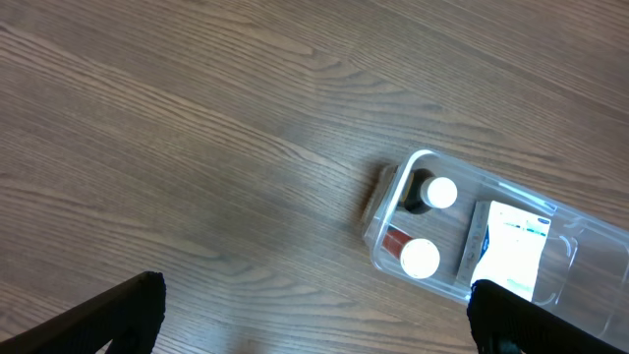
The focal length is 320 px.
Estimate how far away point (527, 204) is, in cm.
40.2
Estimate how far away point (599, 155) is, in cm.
44.6
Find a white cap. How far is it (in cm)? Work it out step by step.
Pixel: (437, 192)
Opposite edges: (420, 192), (457, 192)
Size in pixels = 457 - 420 = 37 px
True size: about 3.4 cm
Depth = focal length * true size / size in pixels = 320 * 3.4 / 37 = 29.4 cm
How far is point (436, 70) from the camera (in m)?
0.423
